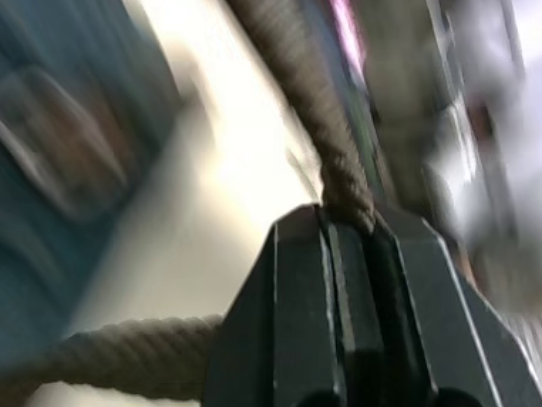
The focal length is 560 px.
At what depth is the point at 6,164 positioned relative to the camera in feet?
0.630

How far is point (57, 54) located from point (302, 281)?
0.663 feet

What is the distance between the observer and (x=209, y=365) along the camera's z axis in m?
0.062

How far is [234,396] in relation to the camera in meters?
0.059

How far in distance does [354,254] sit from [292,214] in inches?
0.47

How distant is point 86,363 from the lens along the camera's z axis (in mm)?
75

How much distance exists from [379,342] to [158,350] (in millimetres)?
31

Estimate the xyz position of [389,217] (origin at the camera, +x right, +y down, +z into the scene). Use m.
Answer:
(0.016, 0.002, 0.078)

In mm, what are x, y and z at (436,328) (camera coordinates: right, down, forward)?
(18, 14, 61)

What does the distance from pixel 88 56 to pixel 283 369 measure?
0.229 metres

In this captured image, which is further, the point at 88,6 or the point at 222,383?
the point at 88,6

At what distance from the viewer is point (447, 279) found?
0.066 meters

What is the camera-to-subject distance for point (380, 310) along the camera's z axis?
0.067m

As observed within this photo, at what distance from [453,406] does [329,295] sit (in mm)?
19

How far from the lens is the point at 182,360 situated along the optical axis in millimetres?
76

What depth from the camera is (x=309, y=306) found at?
6.4 centimetres

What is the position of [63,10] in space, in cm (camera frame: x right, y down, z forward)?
(-9.1, -8.4, 25.0)

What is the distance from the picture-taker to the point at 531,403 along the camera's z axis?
0.057 meters

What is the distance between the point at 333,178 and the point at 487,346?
0.096ft
